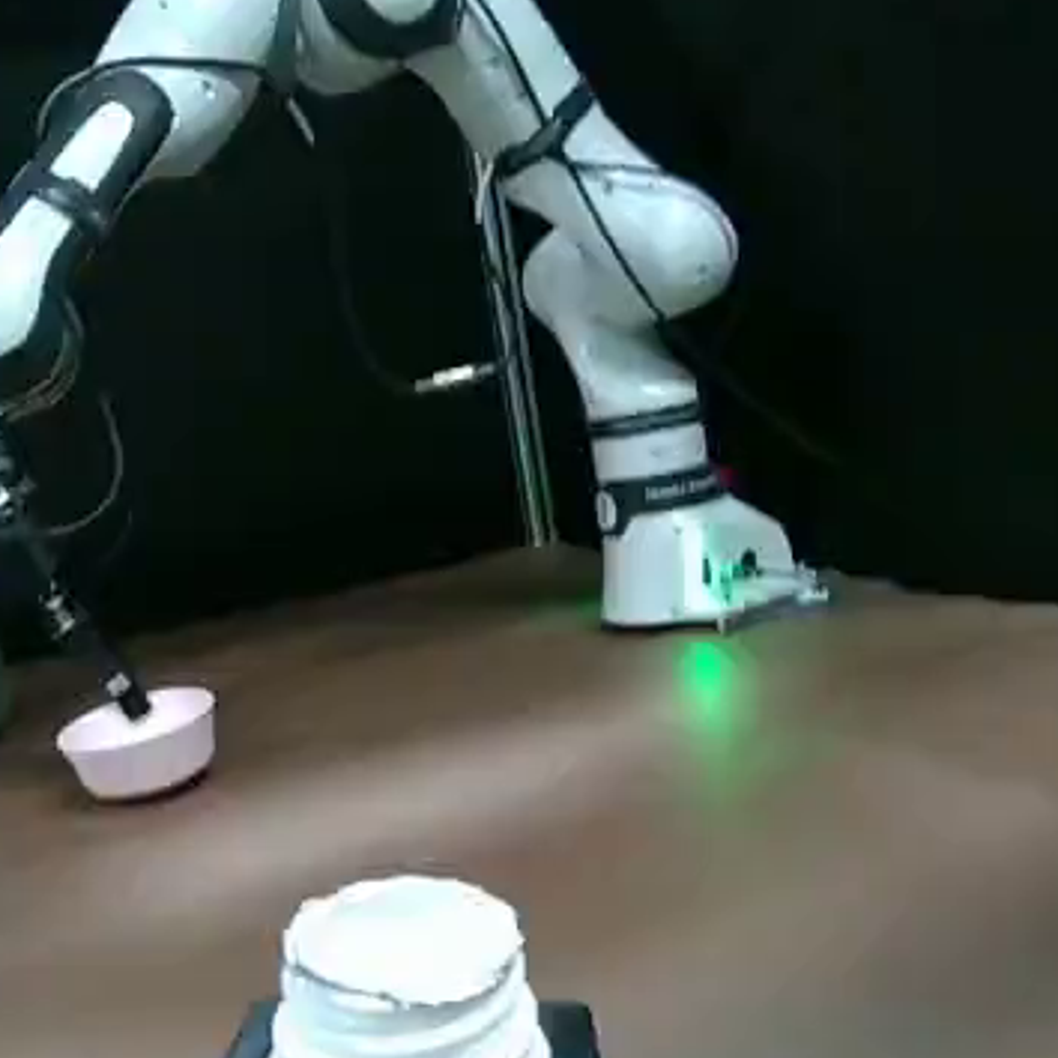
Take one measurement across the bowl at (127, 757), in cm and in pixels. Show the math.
Real size ≈ 10.8 cm
Edge pixels: (73, 767), (213, 725)
Size in pixels = sqrt((213 - 73)^2 + (767 - 725)^2) = 146 px
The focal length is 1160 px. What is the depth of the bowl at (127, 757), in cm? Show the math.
Distance from the camera = focal length * real size / size in pixels = 1160 * 10.8 / 146 = 85.8 cm
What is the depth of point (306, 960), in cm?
12.7
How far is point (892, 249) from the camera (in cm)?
103.7
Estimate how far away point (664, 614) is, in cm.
110.9
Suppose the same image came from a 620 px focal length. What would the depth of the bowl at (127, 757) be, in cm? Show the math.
Distance from the camera = focal length * real size / size in pixels = 620 * 10.8 / 146 = 45.9 cm
